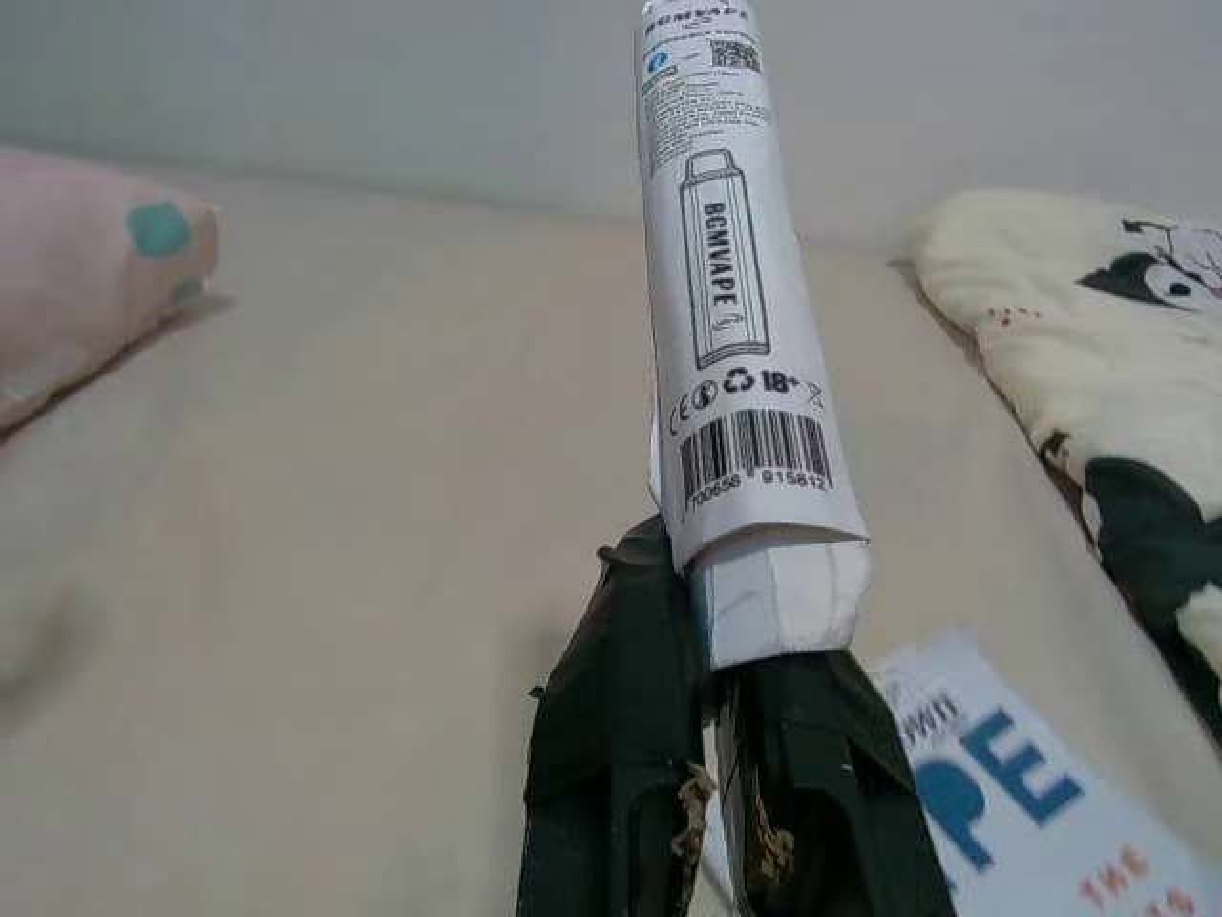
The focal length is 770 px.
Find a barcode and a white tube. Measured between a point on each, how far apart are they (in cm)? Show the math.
Barcode: pixel (745, 440), depth ~ 8.3 cm
White tube: pixel (766, 526), depth ~ 7.6 cm
Difference across the image ~ 0.9 cm
Depth difference = 8.3 - 7.6 = 0.7 cm
Straight-line distance = sqrt(difference across the image**2 + depth difference**2) = sqrt(0.9**2 + 0.7**2) = 1.1 cm
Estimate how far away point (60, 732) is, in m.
0.302
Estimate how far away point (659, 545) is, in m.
0.091
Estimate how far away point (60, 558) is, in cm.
37.4
